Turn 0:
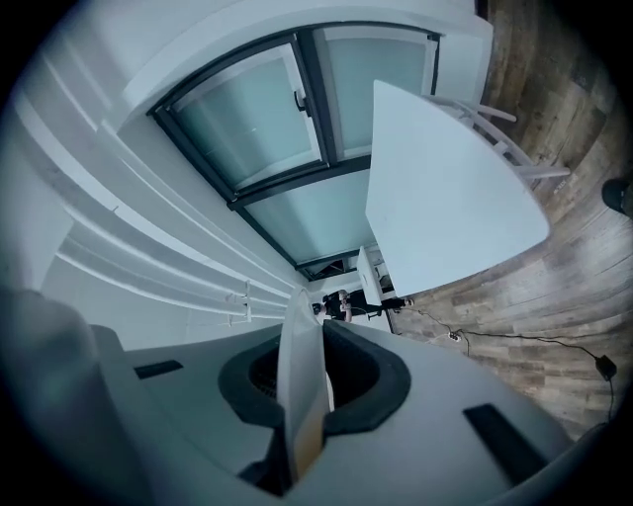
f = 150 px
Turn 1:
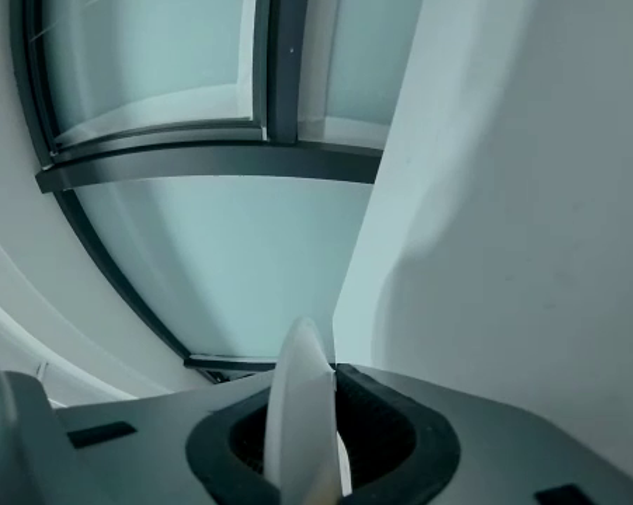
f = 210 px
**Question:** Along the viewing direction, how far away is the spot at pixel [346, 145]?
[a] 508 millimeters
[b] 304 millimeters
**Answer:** a

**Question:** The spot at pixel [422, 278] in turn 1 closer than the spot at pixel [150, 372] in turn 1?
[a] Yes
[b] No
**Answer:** a

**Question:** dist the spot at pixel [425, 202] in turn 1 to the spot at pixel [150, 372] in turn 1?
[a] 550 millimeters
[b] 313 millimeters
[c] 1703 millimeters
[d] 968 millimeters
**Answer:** c

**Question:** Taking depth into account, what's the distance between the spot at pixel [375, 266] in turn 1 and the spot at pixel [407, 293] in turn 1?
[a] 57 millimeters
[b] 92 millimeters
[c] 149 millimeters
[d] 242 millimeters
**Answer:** a

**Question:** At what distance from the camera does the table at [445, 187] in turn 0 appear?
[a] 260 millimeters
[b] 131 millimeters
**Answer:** a

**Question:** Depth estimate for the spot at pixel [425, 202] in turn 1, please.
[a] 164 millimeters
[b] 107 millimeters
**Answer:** b

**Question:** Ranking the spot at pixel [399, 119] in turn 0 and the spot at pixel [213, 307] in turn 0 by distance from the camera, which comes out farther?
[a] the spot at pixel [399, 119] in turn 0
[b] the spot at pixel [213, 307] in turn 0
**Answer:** b

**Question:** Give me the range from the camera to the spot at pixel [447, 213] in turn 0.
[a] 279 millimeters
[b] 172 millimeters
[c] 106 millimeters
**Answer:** a

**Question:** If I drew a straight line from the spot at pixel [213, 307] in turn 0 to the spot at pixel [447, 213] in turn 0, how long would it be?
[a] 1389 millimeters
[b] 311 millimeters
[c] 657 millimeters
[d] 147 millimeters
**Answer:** a

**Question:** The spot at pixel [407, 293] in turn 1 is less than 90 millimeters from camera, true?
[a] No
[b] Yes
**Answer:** a

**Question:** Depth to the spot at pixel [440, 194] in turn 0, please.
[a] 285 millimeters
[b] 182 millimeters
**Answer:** a

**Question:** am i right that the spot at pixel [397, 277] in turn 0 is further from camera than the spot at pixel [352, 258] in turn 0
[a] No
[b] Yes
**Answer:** a

